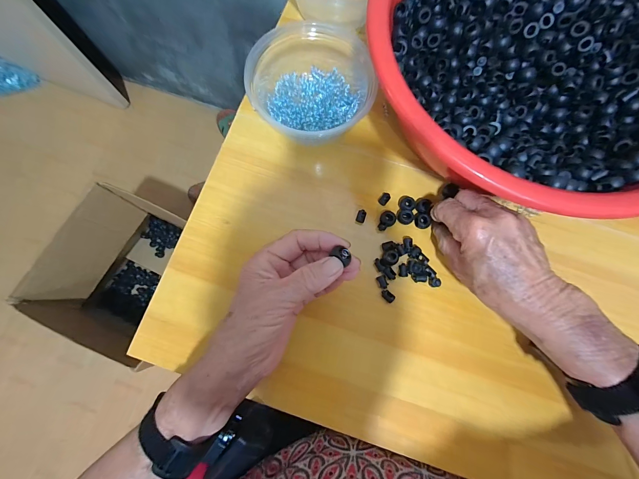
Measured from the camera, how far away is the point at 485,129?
0.29 m

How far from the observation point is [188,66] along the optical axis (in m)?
0.78

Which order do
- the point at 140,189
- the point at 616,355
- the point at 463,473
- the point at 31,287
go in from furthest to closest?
1. the point at 140,189
2. the point at 31,287
3. the point at 463,473
4. the point at 616,355

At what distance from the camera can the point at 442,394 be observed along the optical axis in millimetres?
285

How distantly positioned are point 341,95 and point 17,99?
1.06 metres

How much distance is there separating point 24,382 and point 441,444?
0.99 metres

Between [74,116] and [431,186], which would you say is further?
[74,116]

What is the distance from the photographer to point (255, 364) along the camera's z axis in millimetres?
221

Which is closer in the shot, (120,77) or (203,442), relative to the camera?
(203,442)

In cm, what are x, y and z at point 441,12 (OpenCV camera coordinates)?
(13.5, -25.1, 31.9)

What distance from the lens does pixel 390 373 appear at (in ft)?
0.96

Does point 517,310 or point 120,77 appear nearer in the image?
point 517,310

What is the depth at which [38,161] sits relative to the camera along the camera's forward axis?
835mm

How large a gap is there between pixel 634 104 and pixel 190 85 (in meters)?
0.96

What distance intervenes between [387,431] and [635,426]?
183 millimetres

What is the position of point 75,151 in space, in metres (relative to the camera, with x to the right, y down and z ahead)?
(-0.747, -0.269, 0.884)

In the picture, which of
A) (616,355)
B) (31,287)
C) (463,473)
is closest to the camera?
(616,355)

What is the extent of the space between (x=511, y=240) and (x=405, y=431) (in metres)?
0.20

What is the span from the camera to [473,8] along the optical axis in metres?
0.32

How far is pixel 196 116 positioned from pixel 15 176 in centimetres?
52.4

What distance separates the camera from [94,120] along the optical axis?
0.89 m

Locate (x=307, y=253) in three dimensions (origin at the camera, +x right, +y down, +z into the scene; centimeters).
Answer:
(-1.0, 1.2, 26.0)

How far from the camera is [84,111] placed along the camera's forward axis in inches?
34.47
